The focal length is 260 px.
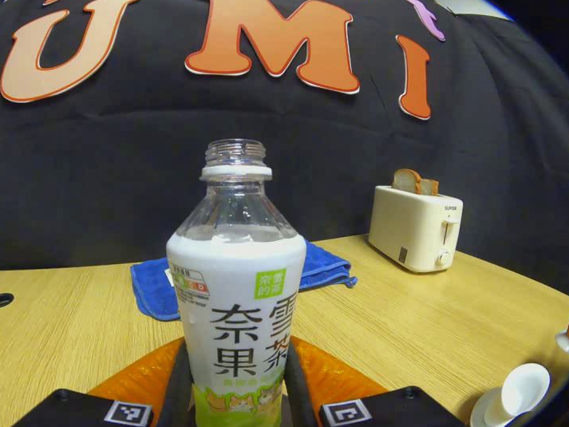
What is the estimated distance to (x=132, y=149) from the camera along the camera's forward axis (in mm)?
370

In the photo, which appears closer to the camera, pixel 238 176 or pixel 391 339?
pixel 238 176

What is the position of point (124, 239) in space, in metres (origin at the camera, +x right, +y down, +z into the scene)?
(-0.296, 0.051, 0.405)

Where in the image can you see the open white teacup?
(515, 398)

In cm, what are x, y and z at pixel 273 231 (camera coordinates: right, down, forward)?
(-0.4, 0.7, 9.2)

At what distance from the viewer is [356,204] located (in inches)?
24.43

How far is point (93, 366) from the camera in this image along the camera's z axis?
0.16 meters

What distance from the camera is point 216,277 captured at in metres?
0.08

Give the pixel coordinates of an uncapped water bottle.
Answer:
(236, 298)

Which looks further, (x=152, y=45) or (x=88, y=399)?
(x=152, y=45)

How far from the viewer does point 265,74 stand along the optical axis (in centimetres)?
42.7

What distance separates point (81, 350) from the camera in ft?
0.56

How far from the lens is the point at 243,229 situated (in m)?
0.09

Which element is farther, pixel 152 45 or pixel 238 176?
pixel 152 45

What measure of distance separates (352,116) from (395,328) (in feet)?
1.61

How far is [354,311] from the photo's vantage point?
0.32 m

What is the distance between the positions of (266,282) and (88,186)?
17.12 inches

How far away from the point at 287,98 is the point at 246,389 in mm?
509

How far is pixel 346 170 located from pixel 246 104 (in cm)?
27.9
